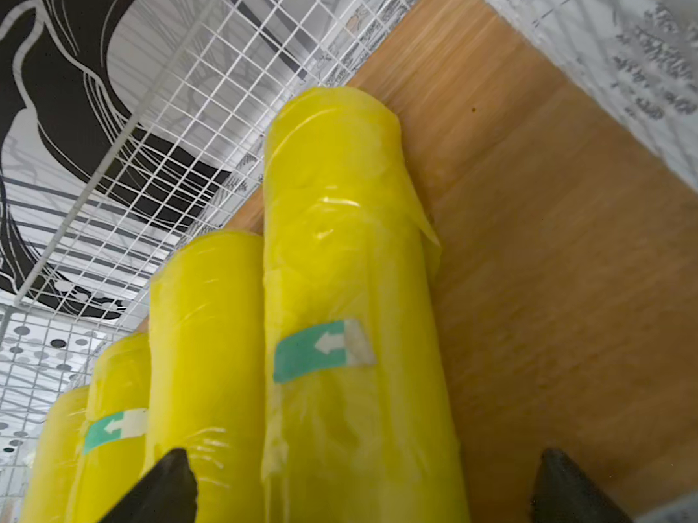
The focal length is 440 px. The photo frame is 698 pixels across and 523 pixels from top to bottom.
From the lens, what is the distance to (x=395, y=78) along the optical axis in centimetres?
18.4

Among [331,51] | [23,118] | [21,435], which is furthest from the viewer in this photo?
[21,435]

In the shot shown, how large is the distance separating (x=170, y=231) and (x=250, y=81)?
14.3cm

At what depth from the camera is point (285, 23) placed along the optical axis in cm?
28.6

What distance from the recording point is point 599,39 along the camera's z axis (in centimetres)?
13.5

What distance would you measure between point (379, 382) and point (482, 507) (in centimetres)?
4.3

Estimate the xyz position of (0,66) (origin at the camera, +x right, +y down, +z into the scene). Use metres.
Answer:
(-0.214, -0.113, 0.267)

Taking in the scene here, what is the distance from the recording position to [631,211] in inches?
4.03

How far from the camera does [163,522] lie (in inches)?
3.48

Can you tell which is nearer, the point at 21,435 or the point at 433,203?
the point at 433,203

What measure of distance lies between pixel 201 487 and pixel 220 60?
257 mm

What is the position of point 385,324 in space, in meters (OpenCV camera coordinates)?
(0.009, 0.013, 0.104)

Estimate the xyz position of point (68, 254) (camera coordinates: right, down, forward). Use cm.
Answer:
(-23.2, -0.7, 36.9)

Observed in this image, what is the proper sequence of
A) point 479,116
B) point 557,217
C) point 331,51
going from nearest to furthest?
point 557,217, point 479,116, point 331,51

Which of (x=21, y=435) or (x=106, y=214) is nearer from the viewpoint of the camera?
(x=106, y=214)

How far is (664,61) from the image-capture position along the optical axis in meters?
0.119

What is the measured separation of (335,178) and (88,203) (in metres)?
0.295

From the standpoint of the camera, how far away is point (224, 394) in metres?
0.137

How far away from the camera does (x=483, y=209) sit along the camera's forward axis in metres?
0.133

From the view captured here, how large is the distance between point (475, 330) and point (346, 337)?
0.043 m

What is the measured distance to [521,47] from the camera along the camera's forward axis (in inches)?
5.51

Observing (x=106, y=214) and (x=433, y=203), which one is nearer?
(x=433, y=203)

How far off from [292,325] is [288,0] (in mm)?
244
